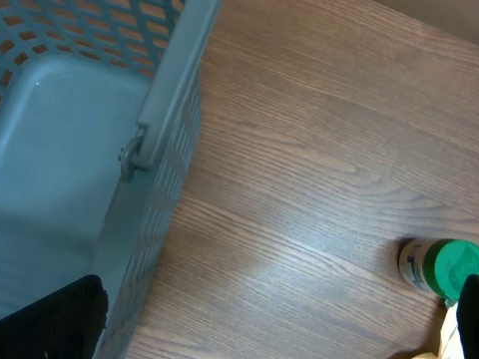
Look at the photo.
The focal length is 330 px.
Is the gripper positioned right of where the green-lidded jar near 438,262 is?
1. Yes
2. No
=> 2
Is the green-lidded jar near 438,262 down or up from the basket near 72,73 as it appears in the image?
1. up
2. down
=> 2
Across the image, toward the basket near 72,73, which way does the green-lidded jar near 438,262 need to go? Left or right?
1. left
2. right
=> 1
Depth from the camera, the basket near 72,73 as reference: is the green-lidded jar near 438,262 farther or closer?
1. closer
2. farther
=> 1
